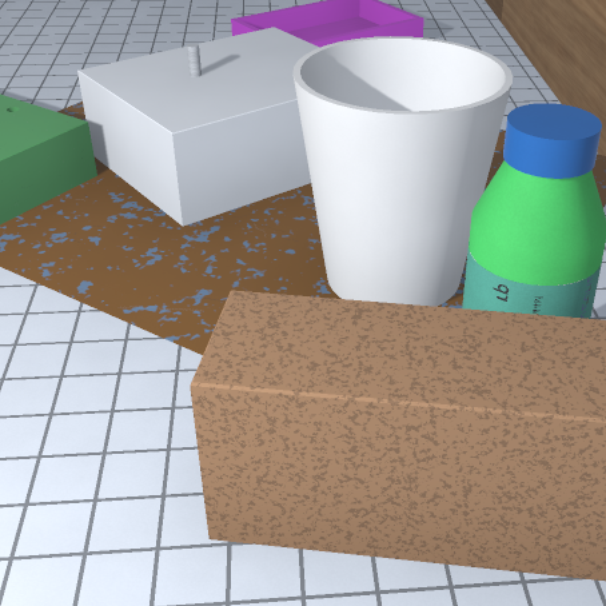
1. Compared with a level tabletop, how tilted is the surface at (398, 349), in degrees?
about 0°
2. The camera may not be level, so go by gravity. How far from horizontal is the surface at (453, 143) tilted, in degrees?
about 82°
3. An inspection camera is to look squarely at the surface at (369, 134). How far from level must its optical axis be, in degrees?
about 8°
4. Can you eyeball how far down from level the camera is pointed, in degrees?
about 34°
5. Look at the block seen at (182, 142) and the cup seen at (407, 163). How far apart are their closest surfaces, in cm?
about 6.4 centimetres
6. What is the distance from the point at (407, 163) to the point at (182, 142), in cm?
about 14.3 centimetres
